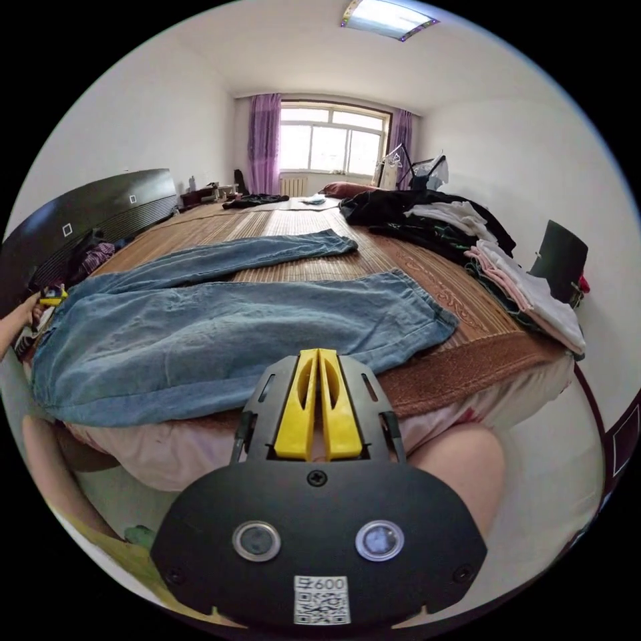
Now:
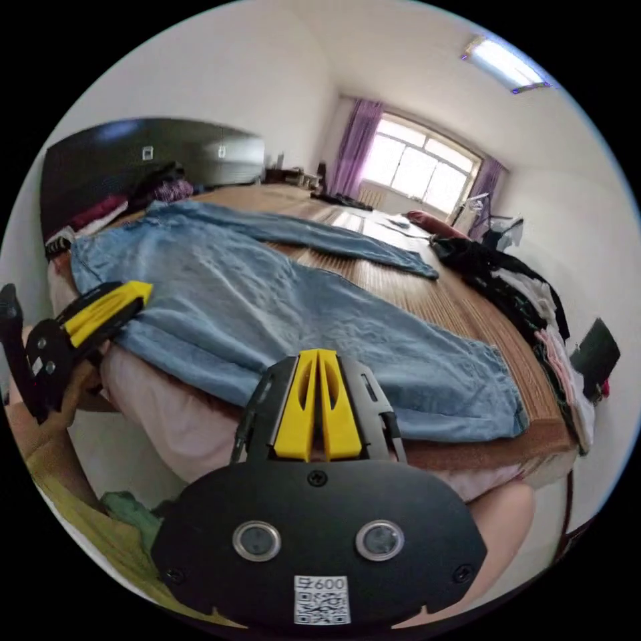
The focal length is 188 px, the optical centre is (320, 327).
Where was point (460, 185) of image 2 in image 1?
[376, 145]
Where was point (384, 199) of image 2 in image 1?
[307, 182]
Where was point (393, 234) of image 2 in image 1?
[305, 215]
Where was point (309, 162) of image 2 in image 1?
[223, 173]
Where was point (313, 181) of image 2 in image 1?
[230, 191]
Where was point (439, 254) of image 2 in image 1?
[345, 216]
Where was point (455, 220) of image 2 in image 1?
[380, 179]
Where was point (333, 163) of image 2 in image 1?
[247, 167]
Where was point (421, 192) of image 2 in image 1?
[341, 164]
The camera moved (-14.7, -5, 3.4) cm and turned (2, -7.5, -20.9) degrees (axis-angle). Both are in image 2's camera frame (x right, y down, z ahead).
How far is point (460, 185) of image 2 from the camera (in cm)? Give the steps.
Match in image 1: (376, 145)
Lens distortion: too large to triangulate
Depth ≈ 279.5 cm
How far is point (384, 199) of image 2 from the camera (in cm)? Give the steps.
Match in image 1: (307, 182)
Lens distortion: too large to triangulate
Depth ≈ 349.3 cm
